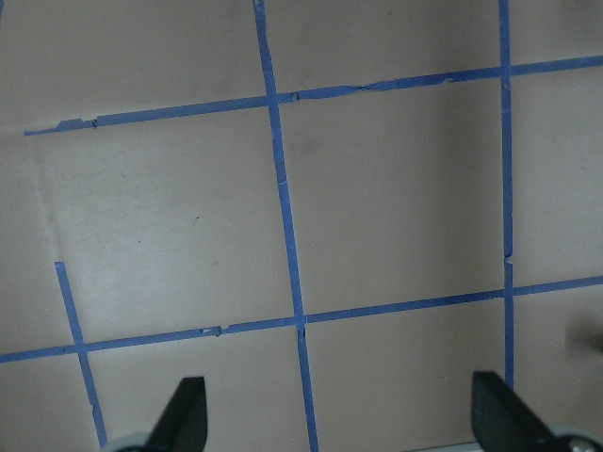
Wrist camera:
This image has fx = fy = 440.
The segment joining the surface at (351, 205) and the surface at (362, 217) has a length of 1.8 cm.
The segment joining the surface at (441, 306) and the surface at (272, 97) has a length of 29.6 cm.
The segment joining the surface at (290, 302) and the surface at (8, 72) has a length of 36.5 cm.
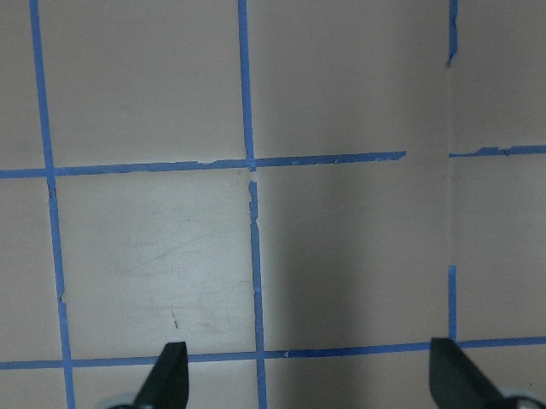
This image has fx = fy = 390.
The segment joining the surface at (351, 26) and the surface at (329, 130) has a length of 12.2 cm.
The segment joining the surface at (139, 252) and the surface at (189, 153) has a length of 13.5 cm.
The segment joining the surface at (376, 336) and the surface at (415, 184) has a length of 19.5 cm.
